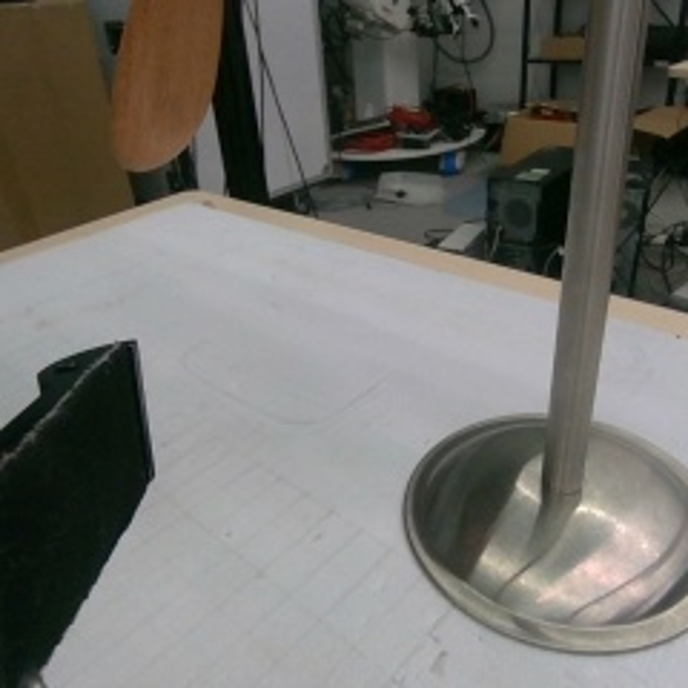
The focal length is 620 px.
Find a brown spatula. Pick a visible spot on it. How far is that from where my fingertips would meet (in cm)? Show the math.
Where the fingertips would meet: at (403, 391), depth ≈ 11.2 cm
Brown spatula: at (170, 30), depth ≈ 22.1 cm
Forward = object depth - fingertip depth = 22.1 - 11.2 = 10.9 cm
Right of the fingertips ≈ -7.4 cm
Down from the fingertips ≈ -12.1 cm
Straight-line distance = sqrt(forward^2 + right^2 + down^2) = sqrt(10.9^2 + (-7.4)^2 + (-12.1)^2) = 17.9 cm
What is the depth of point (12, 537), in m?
0.06
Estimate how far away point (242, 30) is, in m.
1.38
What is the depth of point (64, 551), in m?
0.07
